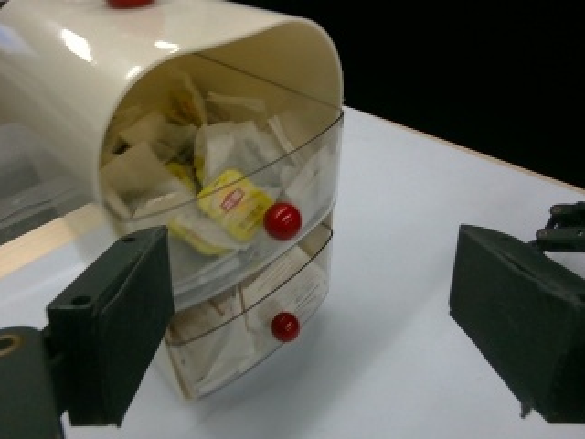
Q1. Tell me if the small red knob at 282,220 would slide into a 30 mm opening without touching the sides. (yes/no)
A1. Yes

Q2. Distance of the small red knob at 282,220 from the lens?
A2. The small red knob at 282,220 sits about 6.8 in away.

